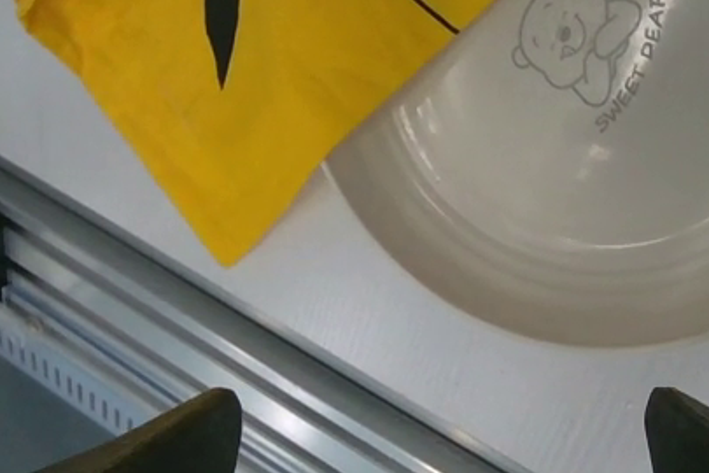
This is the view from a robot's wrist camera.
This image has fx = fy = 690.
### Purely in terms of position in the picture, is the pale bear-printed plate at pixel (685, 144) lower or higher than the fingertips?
higher

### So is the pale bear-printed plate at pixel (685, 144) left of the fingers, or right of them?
right

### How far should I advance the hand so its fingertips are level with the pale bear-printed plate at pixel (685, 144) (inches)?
3.9 inches

